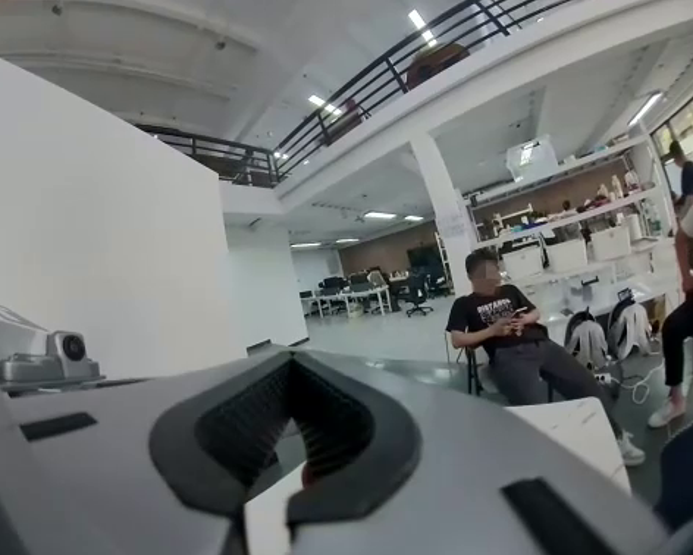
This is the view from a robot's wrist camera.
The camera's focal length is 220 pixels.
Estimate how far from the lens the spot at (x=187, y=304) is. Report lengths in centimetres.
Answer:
90.1 cm
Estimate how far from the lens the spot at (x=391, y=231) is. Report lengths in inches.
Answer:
253.6 in
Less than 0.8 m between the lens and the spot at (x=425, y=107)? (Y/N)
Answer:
N
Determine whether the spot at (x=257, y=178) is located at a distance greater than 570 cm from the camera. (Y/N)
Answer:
N
